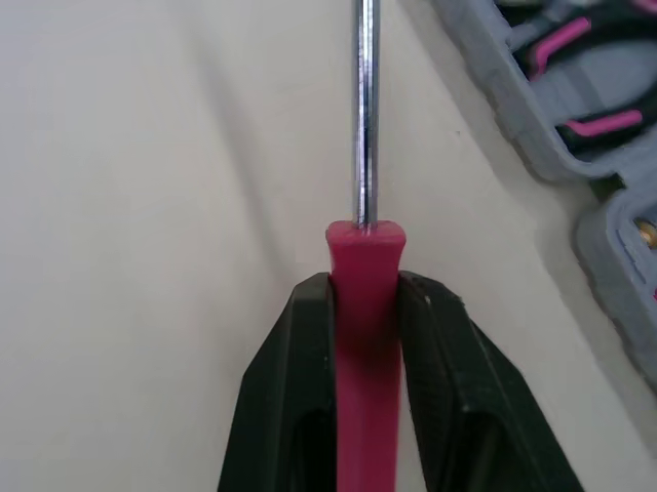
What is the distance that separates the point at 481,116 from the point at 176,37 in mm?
124

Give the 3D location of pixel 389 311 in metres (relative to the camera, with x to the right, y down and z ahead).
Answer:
(0.013, 0.014, 0.091)

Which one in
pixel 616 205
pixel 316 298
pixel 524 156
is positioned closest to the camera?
pixel 316 298

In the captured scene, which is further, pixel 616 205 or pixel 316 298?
pixel 616 205

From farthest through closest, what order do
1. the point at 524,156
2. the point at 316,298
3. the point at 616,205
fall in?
the point at 524,156 → the point at 616,205 → the point at 316,298

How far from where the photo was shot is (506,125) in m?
0.156

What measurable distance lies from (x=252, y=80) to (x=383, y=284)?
106mm

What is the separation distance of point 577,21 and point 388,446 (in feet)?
0.538

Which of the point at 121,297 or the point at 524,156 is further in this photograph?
the point at 524,156

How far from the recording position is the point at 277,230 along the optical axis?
0.147 metres

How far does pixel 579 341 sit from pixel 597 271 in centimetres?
2.7

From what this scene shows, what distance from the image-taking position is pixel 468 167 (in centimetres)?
15.6

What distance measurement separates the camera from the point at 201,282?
0.142 m

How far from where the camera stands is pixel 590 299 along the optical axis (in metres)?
0.151

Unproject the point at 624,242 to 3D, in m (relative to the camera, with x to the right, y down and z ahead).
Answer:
(0.099, -0.002, 0.135)

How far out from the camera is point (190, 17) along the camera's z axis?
0.512 ft

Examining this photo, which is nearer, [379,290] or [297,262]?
[379,290]

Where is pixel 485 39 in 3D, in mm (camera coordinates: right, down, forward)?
(57, -76, 146)

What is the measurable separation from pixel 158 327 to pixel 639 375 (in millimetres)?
175

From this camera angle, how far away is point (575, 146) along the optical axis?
14.3 centimetres

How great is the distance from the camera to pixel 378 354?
0.307 feet

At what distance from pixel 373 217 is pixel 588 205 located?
11.3 cm

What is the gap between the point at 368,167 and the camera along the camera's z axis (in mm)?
90
